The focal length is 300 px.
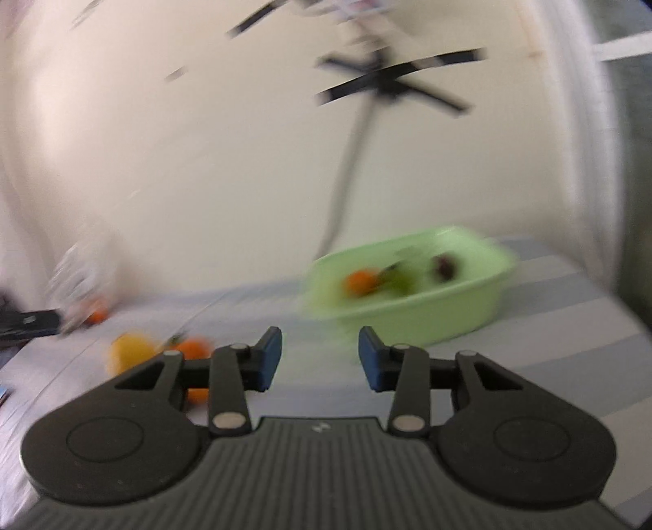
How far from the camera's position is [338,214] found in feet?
1.43

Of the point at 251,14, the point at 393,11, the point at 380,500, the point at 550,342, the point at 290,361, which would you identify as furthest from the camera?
the point at 251,14

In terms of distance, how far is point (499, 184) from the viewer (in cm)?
36.2

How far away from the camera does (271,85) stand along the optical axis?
0.38 metres

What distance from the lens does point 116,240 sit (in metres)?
0.57

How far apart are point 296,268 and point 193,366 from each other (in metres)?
0.41

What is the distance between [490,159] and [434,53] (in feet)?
0.54

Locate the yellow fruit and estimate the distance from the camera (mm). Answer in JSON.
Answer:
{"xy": [131, 351], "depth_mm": 256}

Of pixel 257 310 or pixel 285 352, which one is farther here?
pixel 257 310

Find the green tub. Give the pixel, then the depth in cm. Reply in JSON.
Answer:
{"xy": [412, 302], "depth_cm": 19.5}

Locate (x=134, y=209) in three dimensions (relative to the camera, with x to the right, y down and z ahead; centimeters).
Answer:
(-37.3, -10.5, 52.1)

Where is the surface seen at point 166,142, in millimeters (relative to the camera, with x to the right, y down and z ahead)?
(-266, -206, 448)

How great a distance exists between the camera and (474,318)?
21.0 centimetres

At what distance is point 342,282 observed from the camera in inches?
13.71

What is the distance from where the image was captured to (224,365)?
8.2 centimetres

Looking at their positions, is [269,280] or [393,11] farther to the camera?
[269,280]

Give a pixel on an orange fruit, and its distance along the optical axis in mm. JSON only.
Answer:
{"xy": [361, 281], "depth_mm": 333}

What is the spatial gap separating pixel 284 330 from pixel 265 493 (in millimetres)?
283

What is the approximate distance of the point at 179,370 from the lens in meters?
0.08

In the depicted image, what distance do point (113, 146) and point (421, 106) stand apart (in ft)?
1.85
